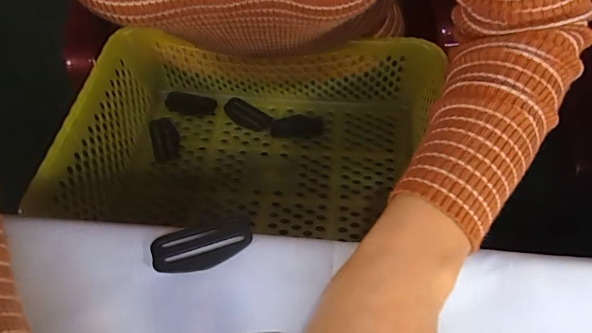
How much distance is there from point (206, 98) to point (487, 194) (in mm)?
378

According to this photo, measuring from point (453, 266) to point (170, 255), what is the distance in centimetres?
16.4

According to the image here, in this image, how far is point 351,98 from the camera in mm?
489

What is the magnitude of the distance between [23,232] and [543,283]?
0.32 metres

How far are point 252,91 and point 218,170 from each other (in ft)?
0.35

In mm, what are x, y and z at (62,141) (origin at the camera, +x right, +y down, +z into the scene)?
(-205, -23, 376)

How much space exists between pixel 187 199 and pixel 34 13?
0.28 metres

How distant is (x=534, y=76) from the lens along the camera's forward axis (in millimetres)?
236

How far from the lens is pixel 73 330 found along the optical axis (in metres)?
0.24

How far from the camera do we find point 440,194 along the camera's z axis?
0.21m

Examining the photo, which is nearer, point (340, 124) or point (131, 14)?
point (131, 14)

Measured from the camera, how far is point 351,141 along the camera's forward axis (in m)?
0.47

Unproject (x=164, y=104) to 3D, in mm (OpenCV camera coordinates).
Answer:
(-159, -75, 508)

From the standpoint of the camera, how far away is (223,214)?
0.43 meters

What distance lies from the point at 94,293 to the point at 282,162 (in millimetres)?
248

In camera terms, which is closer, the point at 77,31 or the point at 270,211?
the point at 270,211

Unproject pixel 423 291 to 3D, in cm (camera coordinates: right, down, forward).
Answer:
(6.0, 5.9, 19.1)

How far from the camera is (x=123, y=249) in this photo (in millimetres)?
260

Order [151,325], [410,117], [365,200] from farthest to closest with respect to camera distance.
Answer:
1. [410,117]
2. [365,200]
3. [151,325]

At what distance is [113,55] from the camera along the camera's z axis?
44.6 centimetres

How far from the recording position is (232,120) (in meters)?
0.49

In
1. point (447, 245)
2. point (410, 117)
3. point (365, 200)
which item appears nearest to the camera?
point (447, 245)

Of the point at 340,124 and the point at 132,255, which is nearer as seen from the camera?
the point at 132,255
